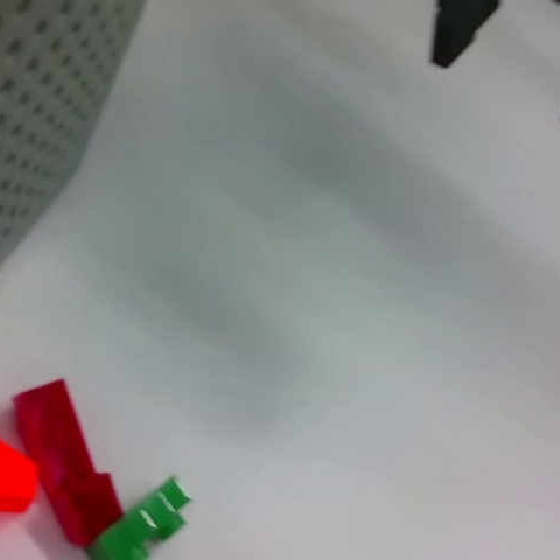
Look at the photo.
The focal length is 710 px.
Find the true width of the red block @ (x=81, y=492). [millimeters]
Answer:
~16 millimeters.
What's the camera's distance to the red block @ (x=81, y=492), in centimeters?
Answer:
~21.1 centimeters.
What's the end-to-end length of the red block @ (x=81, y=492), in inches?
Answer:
~1.9 inches.
